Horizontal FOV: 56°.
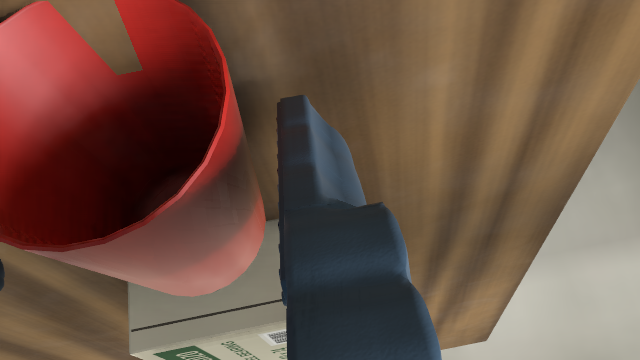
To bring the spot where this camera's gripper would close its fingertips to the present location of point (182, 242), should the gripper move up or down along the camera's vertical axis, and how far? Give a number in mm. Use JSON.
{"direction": "down", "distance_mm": 26}

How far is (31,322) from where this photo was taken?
0.400 m

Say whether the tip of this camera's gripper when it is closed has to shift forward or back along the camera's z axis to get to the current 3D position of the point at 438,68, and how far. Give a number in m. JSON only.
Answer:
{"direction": "forward", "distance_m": 0.025}

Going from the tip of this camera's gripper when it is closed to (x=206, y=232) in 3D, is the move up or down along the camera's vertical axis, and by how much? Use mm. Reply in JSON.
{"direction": "down", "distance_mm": 24}

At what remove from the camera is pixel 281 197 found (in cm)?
13.3

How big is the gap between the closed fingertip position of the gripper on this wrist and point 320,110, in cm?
4.2

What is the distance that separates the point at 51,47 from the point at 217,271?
86mm

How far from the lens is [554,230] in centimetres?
92.9

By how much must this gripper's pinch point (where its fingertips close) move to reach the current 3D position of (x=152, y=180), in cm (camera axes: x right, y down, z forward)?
(-5.7, 1.0, 5.0)

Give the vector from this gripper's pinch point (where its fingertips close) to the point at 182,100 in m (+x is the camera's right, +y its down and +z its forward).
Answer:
(-0.036, -0.018, 0.012)

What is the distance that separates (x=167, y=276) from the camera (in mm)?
180

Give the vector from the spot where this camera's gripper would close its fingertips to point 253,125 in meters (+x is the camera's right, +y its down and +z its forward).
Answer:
(-0.015, -0.012, 0.038)

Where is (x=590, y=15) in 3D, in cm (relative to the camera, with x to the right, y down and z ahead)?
(9.2, -5.6, 20.5)

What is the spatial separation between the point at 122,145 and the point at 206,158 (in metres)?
0.093

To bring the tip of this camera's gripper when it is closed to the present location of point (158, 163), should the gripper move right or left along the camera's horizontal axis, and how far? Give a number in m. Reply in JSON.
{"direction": "left", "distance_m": 0.053}

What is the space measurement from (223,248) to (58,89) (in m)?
0.070

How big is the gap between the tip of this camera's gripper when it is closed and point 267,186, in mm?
88

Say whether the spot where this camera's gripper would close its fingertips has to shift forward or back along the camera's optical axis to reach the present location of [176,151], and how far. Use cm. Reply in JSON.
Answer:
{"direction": "forward", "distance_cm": 4.3}

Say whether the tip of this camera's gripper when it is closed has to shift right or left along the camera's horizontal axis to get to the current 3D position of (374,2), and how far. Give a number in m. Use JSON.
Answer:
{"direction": "right", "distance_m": 0.027}

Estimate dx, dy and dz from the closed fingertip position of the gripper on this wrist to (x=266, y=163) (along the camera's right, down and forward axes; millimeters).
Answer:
(-12, 2, 66)
